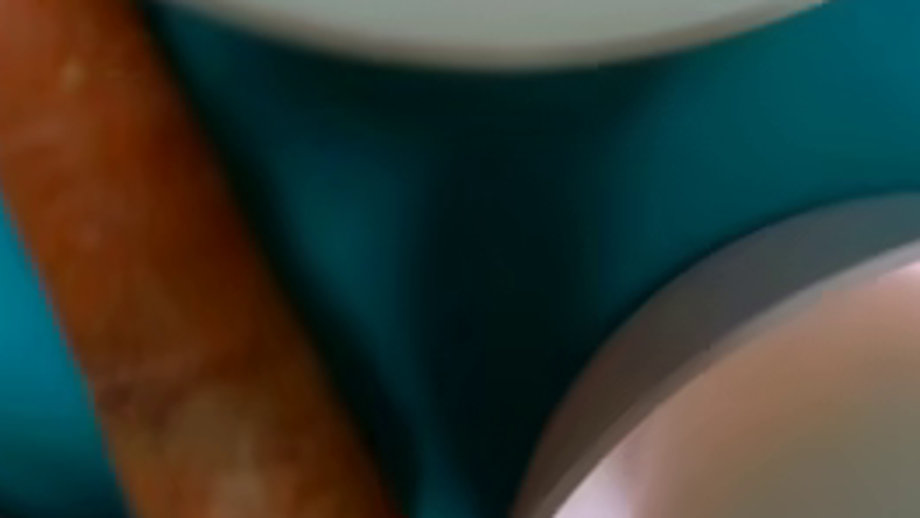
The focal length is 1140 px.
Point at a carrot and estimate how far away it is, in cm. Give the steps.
Position in the image: (267, 516)
Edge pixels: (57, 312), (248, 233)
Size in pixels = sqrt((248 - 57)^2 + (312 - 233)^2) = 207 px
Actual size: about 2.1 cm
Distance from the camera = focal length * actual size / size in pixels = 1140 * 2.1 / 207 = 11.6 cm
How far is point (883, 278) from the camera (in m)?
0.139
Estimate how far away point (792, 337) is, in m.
0.132
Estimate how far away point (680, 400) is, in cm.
13.5
